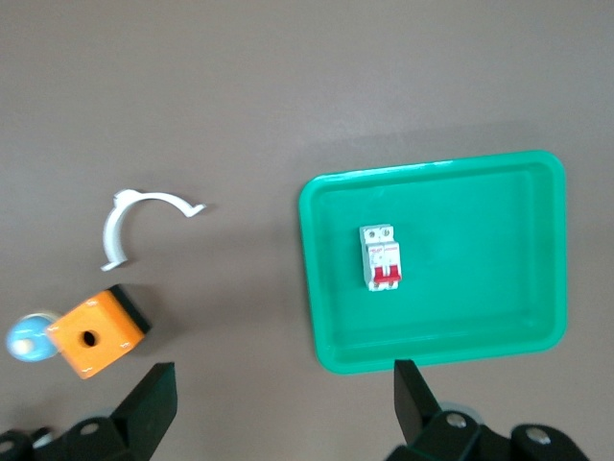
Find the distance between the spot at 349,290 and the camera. 498 mm
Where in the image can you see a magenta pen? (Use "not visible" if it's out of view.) not visible
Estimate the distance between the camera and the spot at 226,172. 474 mm
